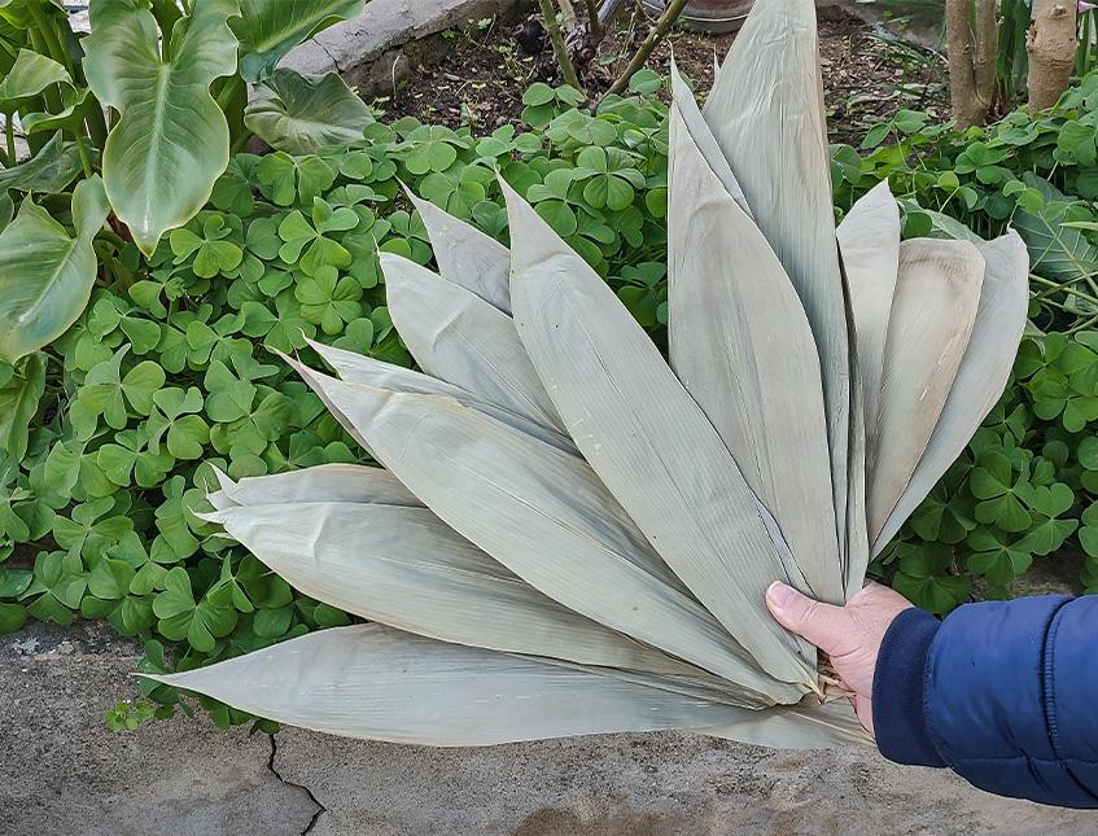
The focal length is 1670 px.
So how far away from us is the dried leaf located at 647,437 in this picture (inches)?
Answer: 46.0 in
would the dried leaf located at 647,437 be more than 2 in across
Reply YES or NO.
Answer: YES
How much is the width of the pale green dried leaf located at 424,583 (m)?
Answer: 0.077 m
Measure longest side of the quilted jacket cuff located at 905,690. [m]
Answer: 0.105 m
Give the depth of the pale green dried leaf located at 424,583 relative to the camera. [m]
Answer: 1.169 m
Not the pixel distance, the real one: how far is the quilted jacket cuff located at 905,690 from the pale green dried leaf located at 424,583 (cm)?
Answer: 33.9 cm
